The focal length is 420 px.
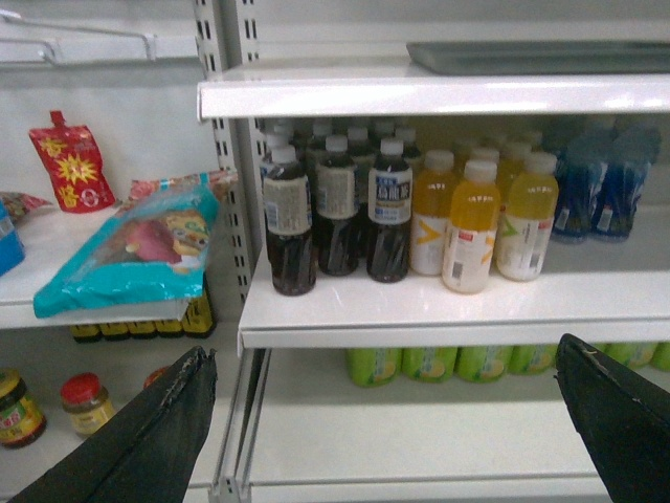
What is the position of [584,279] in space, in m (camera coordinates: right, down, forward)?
(0.367, 0.030, 0.639)

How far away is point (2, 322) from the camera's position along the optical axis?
507mm

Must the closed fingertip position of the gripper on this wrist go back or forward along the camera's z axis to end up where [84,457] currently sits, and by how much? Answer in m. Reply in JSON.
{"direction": "back", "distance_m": 0.033}

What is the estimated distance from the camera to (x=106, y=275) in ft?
1.632

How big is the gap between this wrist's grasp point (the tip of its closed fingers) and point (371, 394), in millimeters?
717

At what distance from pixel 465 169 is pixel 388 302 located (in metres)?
0.206

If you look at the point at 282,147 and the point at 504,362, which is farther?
the point at 504,362

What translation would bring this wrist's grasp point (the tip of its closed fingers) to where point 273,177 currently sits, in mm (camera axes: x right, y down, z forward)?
(-97, -127, 436)

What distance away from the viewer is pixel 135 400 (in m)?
0.080

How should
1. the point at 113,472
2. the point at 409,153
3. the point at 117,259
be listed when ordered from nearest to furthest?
1. the point at 113,472
2. the point at 117,259
3. the point at 409,153

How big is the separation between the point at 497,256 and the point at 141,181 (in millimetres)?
647

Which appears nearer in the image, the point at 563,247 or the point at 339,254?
the point at 339,254

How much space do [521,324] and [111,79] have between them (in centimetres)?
75.0

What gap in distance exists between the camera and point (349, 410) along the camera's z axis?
0.751 meters

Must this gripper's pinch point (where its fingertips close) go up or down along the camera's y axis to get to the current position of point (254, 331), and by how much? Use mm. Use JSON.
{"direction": "down", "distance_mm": 72}

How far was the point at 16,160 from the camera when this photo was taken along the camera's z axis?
0.757 m

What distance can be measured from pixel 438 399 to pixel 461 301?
0.262 meters

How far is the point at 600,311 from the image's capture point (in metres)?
0.571

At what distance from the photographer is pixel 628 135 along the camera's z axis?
678 millimetres

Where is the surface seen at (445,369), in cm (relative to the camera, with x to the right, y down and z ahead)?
(18.7, 20.3, 77.7)

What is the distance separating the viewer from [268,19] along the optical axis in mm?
677

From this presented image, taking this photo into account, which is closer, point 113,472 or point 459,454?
point 113,472

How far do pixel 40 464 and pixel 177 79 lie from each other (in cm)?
66.1

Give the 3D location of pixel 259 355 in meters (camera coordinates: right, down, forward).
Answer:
(-0.180, 0.204, 0.895)

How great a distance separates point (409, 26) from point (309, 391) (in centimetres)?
65.6

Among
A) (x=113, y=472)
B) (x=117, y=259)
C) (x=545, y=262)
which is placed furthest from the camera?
(x=545, y=262)

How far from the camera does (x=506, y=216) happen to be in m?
0.601
